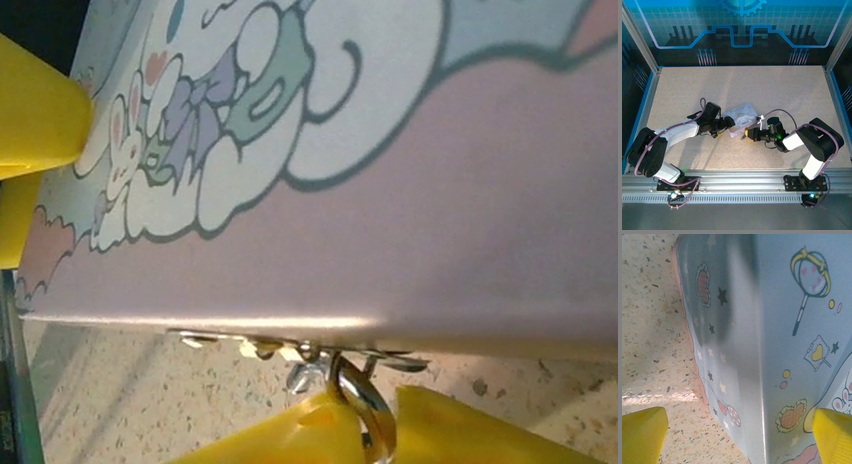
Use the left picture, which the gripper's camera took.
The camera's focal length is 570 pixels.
[INFO] depth at the surface at column 90, row 122: 11.8 cm
[INFO] the surface at column 69, row 265 camera depth: 10.1 cm
[INFO] shallower of the surface at column 551, row 183 and the surface at column 189, row 44: the surface at column 551, row 183
[INFO] foreground pick, the surface at column 590, row 410 vs the surface at column 220, row 51: the surface at column 220, row 51
[INFO] depth of the surface at column 499, row 453: 7.0 cm
[INFO] the surface at column 90, row 122 ↔ the surface at column 499, row 453 distance: 9.6 cm
